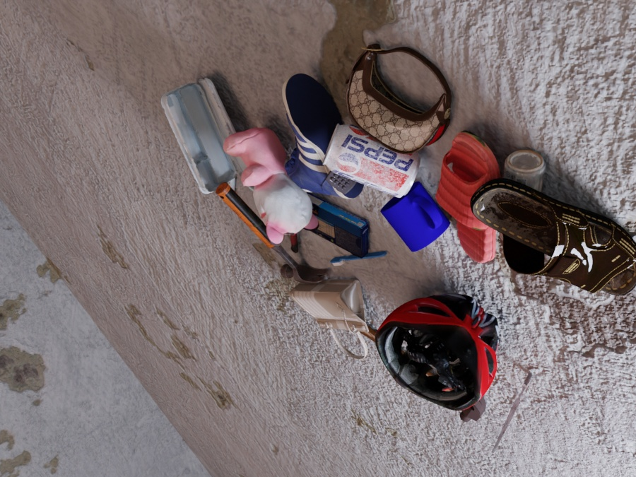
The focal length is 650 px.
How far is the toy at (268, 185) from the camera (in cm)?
117.6
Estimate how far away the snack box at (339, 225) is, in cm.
124.9
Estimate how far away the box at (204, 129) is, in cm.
122.9
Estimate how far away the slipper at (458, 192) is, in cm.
95.8
